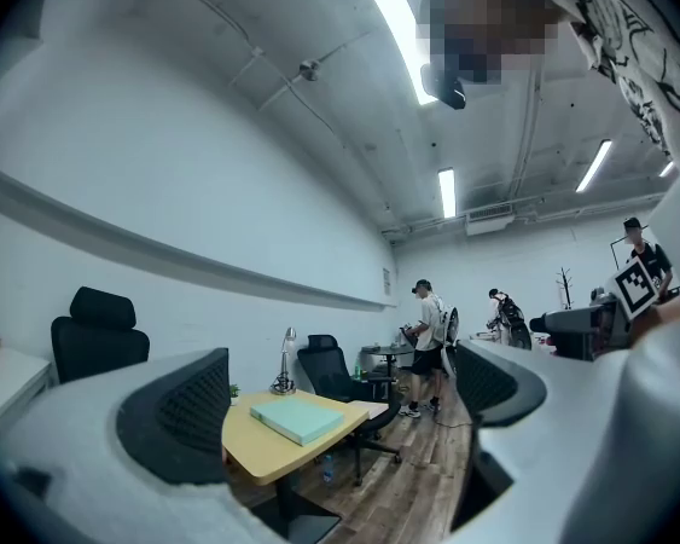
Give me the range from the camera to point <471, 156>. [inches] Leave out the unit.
81.0
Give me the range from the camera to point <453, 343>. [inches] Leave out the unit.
72.3
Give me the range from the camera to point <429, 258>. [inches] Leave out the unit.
151.6
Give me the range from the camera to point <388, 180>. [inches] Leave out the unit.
103.4
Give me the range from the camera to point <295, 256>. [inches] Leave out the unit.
62.6
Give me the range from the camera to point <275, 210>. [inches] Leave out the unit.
57.4
